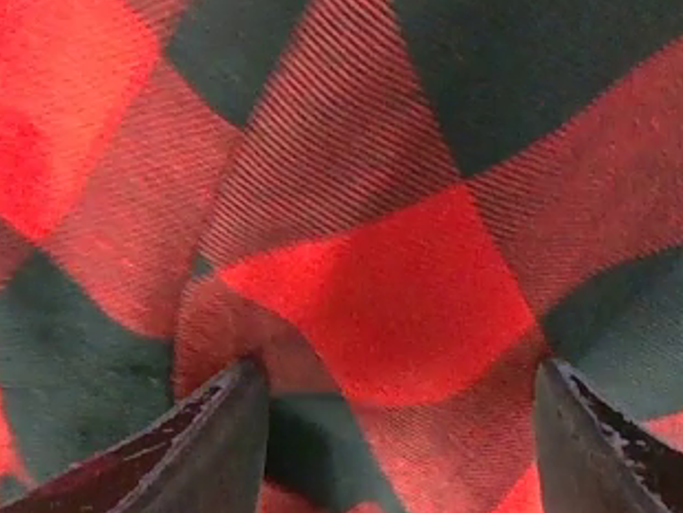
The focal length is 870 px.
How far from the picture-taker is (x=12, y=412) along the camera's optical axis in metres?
0.170

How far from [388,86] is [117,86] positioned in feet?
0.139

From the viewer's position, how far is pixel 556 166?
0.451ft

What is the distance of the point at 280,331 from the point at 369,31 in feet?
0.191

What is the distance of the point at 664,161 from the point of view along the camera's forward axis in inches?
5.33

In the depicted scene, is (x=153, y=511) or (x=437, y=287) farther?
(x=437, y=287)

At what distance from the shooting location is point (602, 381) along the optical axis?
0.155m

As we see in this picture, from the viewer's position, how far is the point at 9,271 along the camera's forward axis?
0.155m

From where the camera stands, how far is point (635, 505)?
8.2 centimetres

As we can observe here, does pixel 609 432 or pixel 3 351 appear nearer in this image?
pixel 609 432

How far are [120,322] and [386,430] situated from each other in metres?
0.054

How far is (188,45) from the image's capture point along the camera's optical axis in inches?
5.23

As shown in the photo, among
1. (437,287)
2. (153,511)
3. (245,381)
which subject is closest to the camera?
(153,511)

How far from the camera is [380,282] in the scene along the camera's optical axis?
6.01 inches

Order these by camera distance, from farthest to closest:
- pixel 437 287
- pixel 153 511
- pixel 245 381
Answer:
1. pixel 437 287
2. pixel 245 381
3. pixel 153 511

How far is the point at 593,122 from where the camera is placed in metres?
0.133

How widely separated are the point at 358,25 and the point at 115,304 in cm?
7.0

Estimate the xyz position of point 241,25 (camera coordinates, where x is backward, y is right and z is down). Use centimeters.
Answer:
(-13.0, -1.5, -3.4)

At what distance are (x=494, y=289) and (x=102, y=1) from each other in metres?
0.079

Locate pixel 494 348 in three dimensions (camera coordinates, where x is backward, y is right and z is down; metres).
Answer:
(-0.158, 0.028, 0.017)

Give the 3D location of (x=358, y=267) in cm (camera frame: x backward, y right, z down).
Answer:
(-15.1, 0.3, 0.2)

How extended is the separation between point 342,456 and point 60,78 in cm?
8.6

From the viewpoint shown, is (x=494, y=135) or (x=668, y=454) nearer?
(x=668, y=454)
